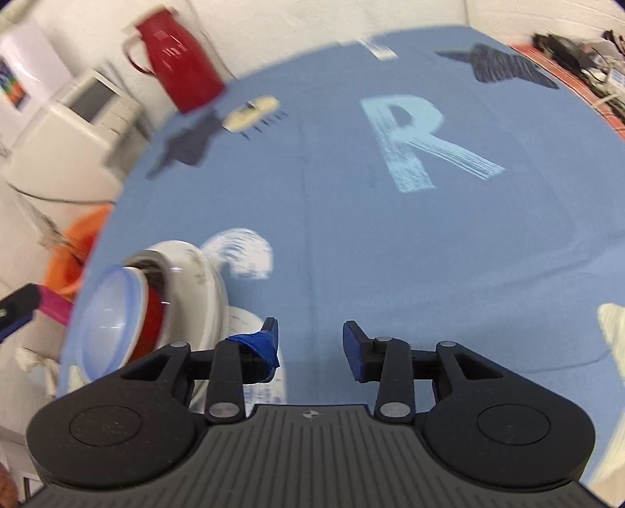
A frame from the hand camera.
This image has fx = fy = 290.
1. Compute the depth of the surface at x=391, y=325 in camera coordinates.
About 20.3 centimeters
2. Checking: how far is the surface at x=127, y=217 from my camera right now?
About 43.4 centimeters
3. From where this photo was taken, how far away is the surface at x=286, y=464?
About 4.2 centimeters
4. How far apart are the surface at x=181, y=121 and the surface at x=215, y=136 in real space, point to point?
About 23.4 centimeters
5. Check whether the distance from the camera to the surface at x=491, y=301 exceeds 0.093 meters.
Yes
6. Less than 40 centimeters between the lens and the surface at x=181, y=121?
No
